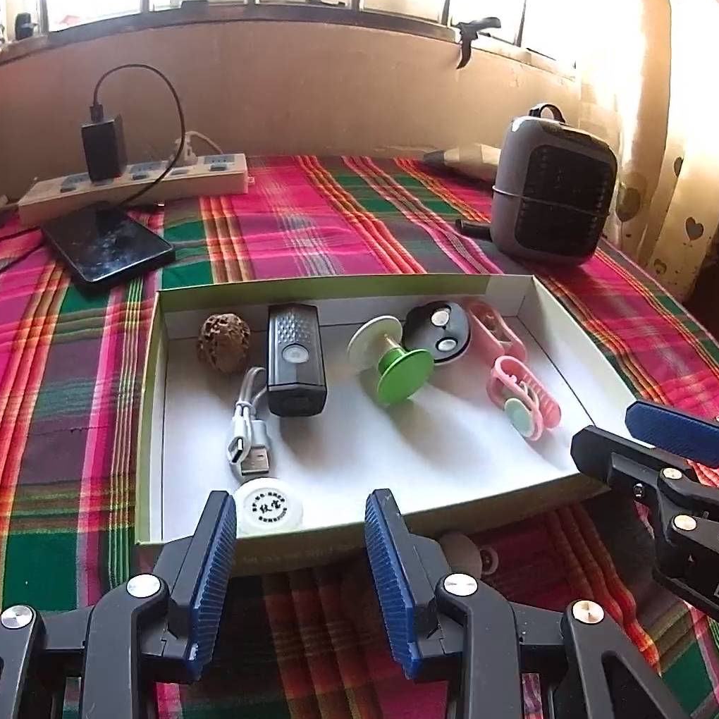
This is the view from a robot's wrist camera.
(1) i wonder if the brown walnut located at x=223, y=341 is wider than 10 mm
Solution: yes
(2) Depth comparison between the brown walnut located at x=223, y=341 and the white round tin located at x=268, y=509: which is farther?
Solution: brown walnut
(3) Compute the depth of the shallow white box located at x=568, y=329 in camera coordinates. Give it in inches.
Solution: 9.0
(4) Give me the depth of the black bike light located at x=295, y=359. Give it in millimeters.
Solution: 204
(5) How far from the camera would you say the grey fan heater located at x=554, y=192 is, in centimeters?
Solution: 29.5
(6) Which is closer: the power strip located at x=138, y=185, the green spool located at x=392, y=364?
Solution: green spool
